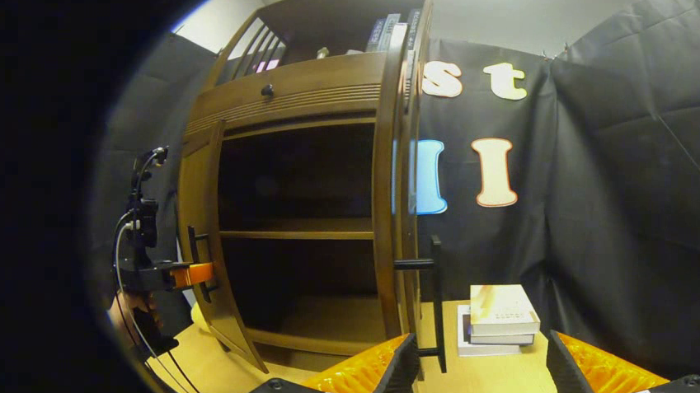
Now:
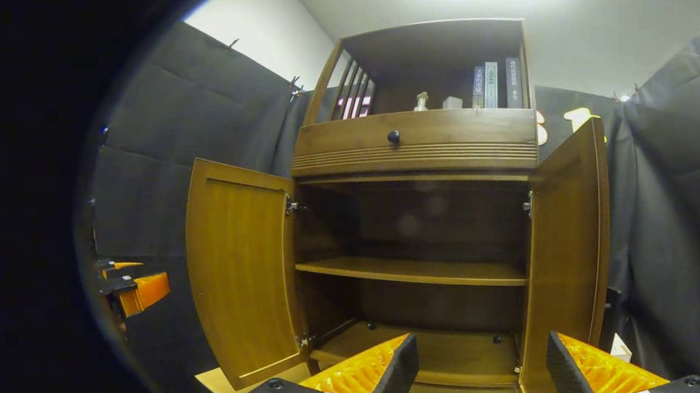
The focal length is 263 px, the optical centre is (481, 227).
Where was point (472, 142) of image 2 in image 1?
[339, 88]
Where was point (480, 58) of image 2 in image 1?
[385, 11]
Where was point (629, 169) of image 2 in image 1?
[549, 124]
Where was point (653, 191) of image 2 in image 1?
[572, 147]
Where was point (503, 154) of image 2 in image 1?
[369, 96]
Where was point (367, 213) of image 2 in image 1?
[263, 175]
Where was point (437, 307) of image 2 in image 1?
[334, 269]
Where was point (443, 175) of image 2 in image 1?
[308, 123]
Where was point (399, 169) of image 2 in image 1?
[270, 122]
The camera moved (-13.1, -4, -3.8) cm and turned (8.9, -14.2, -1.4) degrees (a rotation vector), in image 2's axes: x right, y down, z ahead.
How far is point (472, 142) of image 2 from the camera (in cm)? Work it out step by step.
Same point in image 1: (339, 88)
Lens distortion: too large to triangulate
Estimated depth ≈ 50.2 cm
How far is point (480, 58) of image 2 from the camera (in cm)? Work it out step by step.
Same point in image 1: (385, 11)
Lens distortion: too large to triangulate
Estimated depth ≈ 76.3 cm
